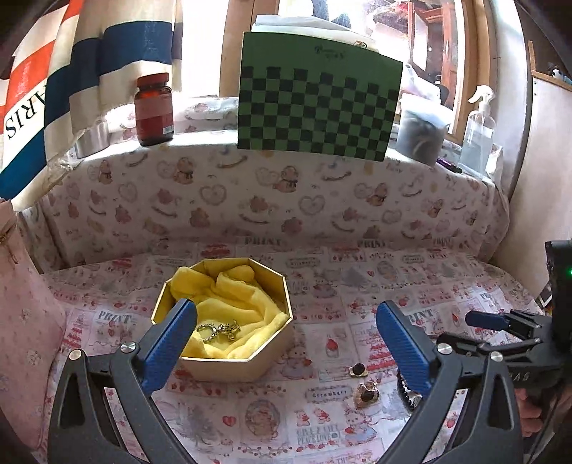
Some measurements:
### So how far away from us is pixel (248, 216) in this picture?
About 29.7 cm

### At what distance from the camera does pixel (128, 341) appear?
About 16.3 cm

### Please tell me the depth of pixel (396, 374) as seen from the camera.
About 16.2 cm

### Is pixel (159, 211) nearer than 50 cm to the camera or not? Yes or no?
Yes

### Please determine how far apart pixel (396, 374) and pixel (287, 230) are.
About 23.3 cm

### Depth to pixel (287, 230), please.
About 31.4 cm

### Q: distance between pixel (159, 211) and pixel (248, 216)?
About 13.2 cm

